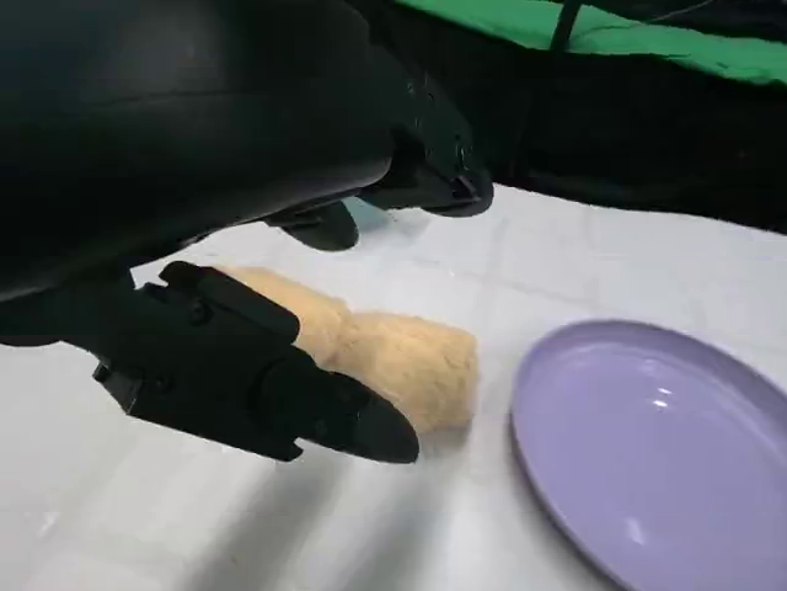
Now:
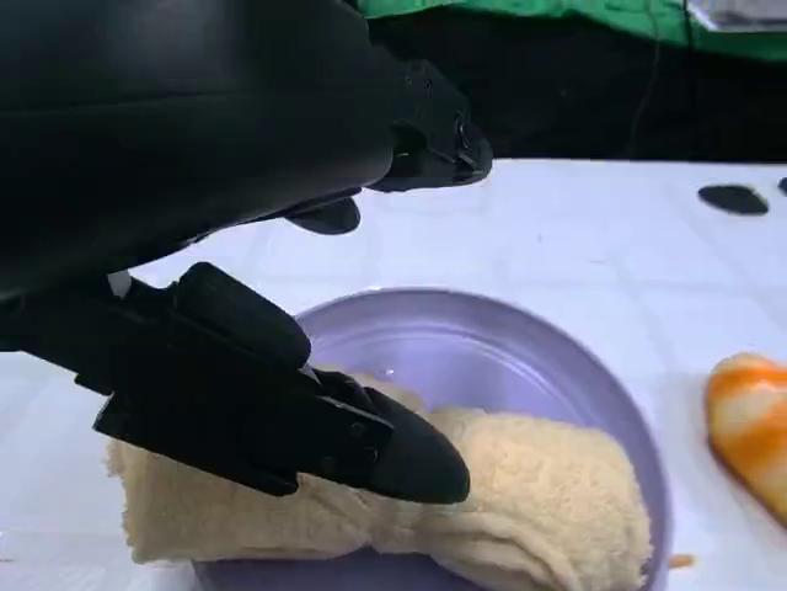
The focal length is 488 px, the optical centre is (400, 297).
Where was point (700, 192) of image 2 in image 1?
out of view
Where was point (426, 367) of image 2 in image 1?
[657, 389]
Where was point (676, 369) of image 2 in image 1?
out of view
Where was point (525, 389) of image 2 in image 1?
[741, 427]
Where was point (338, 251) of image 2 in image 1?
[564, 271]
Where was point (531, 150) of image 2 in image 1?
[694, 201]
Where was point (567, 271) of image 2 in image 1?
[763, 336]
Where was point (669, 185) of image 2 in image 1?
out of view
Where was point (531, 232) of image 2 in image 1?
[728, 292]
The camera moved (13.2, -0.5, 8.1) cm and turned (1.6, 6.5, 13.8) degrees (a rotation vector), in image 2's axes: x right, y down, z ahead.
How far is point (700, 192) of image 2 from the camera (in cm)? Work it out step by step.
In image 1: out of view, so can't triangulate
Depth by eye ≈ 42.9 cm
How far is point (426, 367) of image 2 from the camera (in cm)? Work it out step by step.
In image 1: (657, 389)
Lens distortion: small
With the camera's turn undone = (657, 389) rotated by (-1.6, -6.5, -13.8) degrees = (606, 343)
Disparity in x = 606 − 426 = 180 px
Pixels from centre = 606 − 400 = 206 px
Depth = (focal length × move right − pixels from centre × move ahead) / disparity = (488 × 13.2 − 206 × 8.1) / 180 = (6441.6 − 1668.6) / 180 = 4773 / 180 = 26.5 cm
